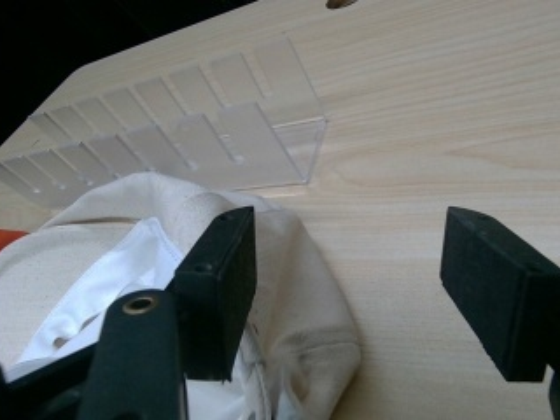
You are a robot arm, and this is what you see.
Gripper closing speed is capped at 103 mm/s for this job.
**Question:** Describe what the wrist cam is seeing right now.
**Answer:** Two black gripper jaws are open over a light wood-look surface. A bunched cream cloth item with a white piece of fabric on it sits at the lower left, partly behind the left jaw. Behind it is a clear plastic rack with rows of slots.

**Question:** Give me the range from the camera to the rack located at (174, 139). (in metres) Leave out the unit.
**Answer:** 0.25

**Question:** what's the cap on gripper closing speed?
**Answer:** 103 mm/s

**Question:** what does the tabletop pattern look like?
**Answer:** It has a pale wood grain with fine streaks running across it.

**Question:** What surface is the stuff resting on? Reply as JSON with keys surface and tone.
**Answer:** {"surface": "wood-look tabletop", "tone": "light"}

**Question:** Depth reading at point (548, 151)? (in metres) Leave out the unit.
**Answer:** 0.18

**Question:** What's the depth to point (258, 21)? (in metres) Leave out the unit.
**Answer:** 0.47

